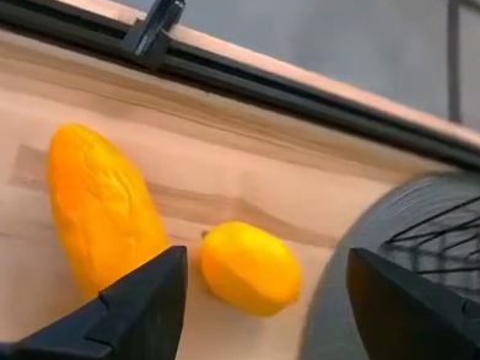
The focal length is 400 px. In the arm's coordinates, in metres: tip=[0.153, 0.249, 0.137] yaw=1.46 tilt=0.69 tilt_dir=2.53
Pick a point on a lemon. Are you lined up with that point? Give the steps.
Lemon: at (251, 268)
Going straight down, the gripper lands at: (167, 284)
Error right in the picture ≈ 0.039 m
Error up in the picture ≈ 0.007 m
Picture right, in the arm's axes = (cos(yaw), sin(yaw)) = (cos(1.46), sin(1.46)) = (0.111, 0.994)
Picture up, in the arm's axes = (-sin(yaw), cos(yaw)) = (-0.994, 0.111)
Move = error right × picture right + error up × picture up = 0.039 × (0.111, 0.994) + 0.007 × (-0.994, 0.111) = (-0.003, 0.040) m
New position = tip + move = (0.153, 0.249) + (-0.003, 0.040) = (0.150, 0.289) m
Distance to move = √((-0.003)² + 0.040²) = 0.040 m
Lined up (within 0.02 m)? 0.040 ≥ 0.02, so no
